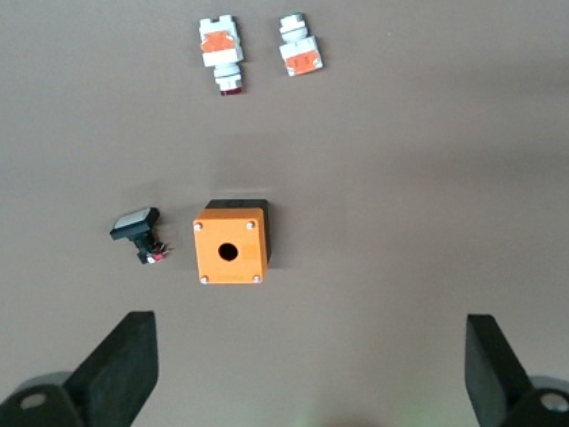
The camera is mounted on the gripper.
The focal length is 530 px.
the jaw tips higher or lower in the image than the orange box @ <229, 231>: Lower.
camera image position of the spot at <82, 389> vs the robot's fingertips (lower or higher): Lower.
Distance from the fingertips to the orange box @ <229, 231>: 42.4 cm.
